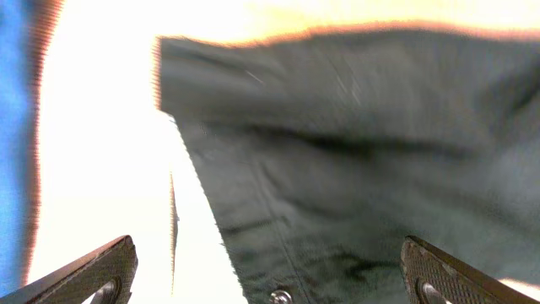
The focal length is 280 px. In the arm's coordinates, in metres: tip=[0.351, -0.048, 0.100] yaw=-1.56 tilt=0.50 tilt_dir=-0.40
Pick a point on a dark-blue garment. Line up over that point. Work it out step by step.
Dark-blue garment: at (15, 110)
Going straight down, the gripper lands at: (237, 196)
Offset right in the picture ≈ -0.137 m
Offset up in the picture ≈ 0.058 m
Picture right, in the arm's axes = (cos(yaw), sin(yaw)) = (cos(-1.56), sin(-1.56)) = (0.011, -1.000)
Picture up, in the arm's axes = (-sin(yaw), cos(yaw)) = (1.000, 0.011)
Move = offset right * picture right + offset up * picture up = -0.137 * (0.011, -1.000) + 0.058 * (1.000, 0.011) = (0.056, 0.138) m
New position = tip + move = (0.351, -0.048) + (0.056, 0.138) = (0.407, 0.090) m
Distance to move = sqrt(0.056^2 + 0.138^2) = 0.149 m
Lined up already (within 0.02 m)? 0.149 >= 0.02, so no
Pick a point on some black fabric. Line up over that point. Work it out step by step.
Black fabric: at (360, 134)
Going straight down, the gripper lands at: (237, 196)
Offset right in the picture ≈ 0.102 m
Offset up in the picture ≈ 0.049 m
Picture right, in the arm's axes = (cos(yaw), sin(yaw)) = (cos(-1.56), sin(-1.56)) = (0.011, -1.000)
Picture up, in the arm's axes = (-sin(yaw), cos(yaw)) = (1.000, 0.011)
Move = offset right * picture right + offset up * picture up = 0.102 * (0.011, -1.000) + 0.049 * (1.000, 0.011) = (0.050, -0.101) m
New position = tip + move = (0.351, -0.048) + (0.050, -0.101) = (0.401, -0.149) m
Distance to move = sqrt(0.050^2 + (-0.101)^2) = 0.113 m
Lined up already (within 0.02 m)? 0.113 >= 0.02, so no
